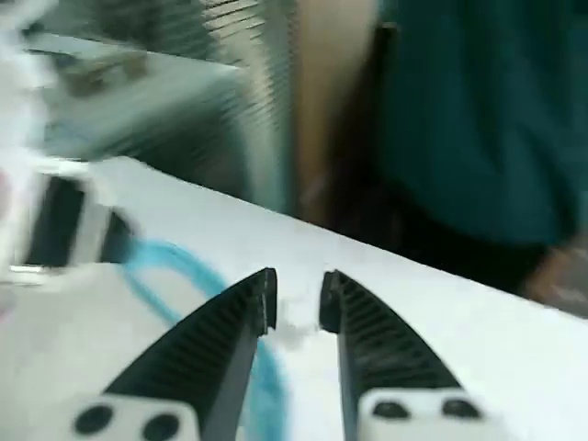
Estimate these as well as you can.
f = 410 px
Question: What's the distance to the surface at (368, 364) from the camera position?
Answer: Roughly 9.0 centimetres.

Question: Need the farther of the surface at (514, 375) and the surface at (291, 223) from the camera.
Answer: The surface at (291, 223) is further away.

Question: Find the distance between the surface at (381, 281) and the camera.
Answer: 47.0 centimetres, roughly.

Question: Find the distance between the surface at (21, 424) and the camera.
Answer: It's about 34.1 centimetres away.

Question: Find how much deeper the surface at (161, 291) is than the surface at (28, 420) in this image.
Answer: Depth difference is 10.9 centimetres.

